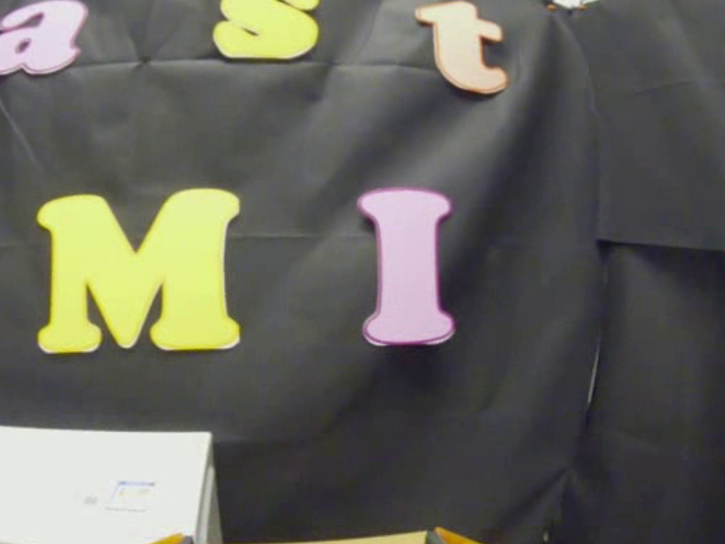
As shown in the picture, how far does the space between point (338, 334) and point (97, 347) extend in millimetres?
426

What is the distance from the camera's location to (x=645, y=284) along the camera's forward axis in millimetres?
803

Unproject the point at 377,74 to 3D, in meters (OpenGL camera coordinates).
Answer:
(0.043, 0.438, -0.819)

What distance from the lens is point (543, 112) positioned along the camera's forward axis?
0.897 metres

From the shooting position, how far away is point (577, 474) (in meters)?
0.897

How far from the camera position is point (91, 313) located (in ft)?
2.239

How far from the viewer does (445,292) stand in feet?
2.790

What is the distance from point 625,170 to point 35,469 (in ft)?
3.918

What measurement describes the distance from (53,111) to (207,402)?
66.8 centimetres

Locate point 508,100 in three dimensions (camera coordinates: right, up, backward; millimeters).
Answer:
(312, 419, -875)

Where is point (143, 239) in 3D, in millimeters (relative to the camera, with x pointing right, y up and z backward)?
(-366, 76, -720)

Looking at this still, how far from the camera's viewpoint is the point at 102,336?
2.249ft

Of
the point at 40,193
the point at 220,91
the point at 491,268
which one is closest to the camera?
the point at 40,193

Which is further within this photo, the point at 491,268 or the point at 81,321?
the point at 491,268

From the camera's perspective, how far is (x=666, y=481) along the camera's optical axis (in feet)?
2.173

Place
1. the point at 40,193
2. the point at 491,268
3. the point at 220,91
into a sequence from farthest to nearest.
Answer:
the point at 491,268 → the point at 220,91 → the point at 40,193

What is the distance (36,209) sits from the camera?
0.647 m

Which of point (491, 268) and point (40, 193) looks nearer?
point (40, 193)

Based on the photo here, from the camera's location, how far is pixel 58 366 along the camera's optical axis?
25.72 inches

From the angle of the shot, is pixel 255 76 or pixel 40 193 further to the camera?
pixel 255 76

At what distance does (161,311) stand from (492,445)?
2.368 feet

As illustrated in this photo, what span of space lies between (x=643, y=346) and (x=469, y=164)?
52.1 cm

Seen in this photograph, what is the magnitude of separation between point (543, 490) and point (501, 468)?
0.159 metres
